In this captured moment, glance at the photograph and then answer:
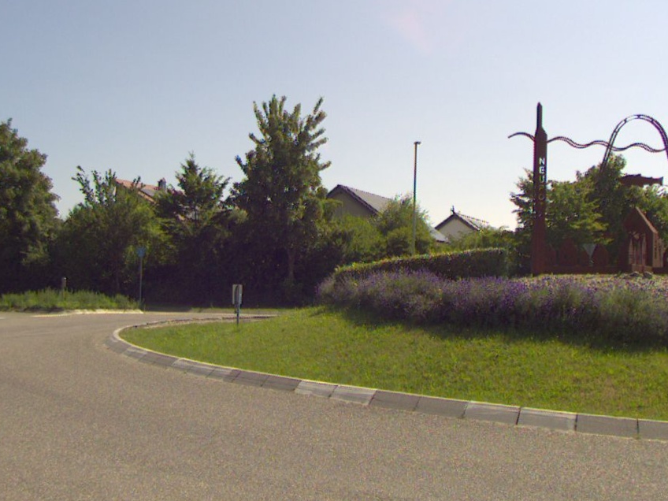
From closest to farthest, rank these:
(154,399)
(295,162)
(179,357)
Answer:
(154,399)
(179,357)
(295,162)

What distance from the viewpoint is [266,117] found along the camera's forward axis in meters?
41.8

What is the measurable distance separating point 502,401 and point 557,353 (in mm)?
3143

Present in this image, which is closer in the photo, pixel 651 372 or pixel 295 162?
pixel 651 372

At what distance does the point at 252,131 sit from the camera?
4242cm

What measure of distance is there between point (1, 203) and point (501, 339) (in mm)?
40984

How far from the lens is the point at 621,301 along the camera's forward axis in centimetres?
1137

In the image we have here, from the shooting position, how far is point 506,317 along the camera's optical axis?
12131 mm

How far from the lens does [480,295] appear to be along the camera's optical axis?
12208mm

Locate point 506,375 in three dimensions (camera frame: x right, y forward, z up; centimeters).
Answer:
(215, 1016, -152)

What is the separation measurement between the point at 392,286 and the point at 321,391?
17.4 feet

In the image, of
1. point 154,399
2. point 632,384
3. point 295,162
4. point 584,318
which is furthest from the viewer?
point 295,162

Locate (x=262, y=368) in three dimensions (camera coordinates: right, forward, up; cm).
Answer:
(-105, 1117, -164)

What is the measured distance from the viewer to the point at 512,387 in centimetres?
972

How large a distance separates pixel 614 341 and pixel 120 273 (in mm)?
37408

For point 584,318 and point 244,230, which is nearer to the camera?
point 584,318

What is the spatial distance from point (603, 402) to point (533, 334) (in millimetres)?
2413

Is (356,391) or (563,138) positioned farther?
(563,138)

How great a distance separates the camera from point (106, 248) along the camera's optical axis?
4377 centimetres

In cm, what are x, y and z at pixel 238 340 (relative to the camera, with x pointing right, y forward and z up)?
(-177, 1405, -158)

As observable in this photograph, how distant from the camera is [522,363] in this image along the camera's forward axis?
10461mm

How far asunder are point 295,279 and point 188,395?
114 feet

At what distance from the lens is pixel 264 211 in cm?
3984
